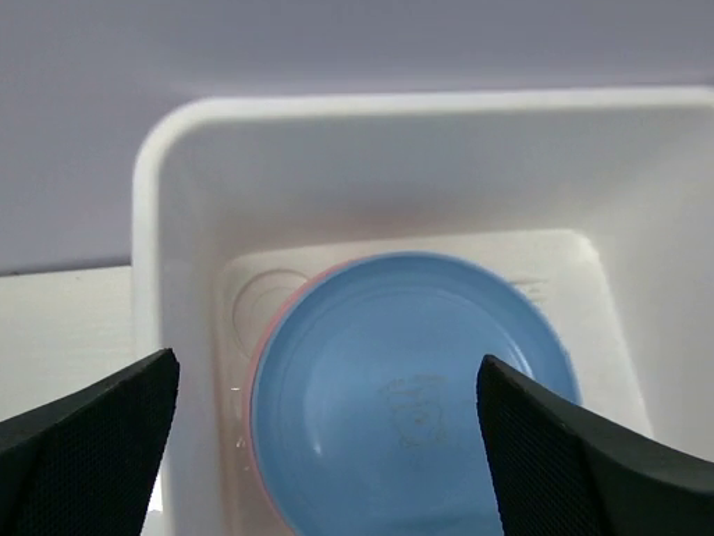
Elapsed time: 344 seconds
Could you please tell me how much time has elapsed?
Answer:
344 seconds
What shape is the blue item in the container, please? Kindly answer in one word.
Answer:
Round
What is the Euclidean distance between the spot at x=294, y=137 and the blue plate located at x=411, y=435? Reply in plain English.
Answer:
approx 7.6 inches
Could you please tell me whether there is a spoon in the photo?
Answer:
No, there isn't.
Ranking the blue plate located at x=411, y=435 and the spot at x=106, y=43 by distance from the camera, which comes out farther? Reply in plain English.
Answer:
The blue plate located at x=411, y=435 sits farther back.
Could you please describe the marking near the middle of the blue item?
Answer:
It has a faint outlined design that looks like a small cartoon figure.
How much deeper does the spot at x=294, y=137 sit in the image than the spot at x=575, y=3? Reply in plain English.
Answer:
1.4 inches more distance.
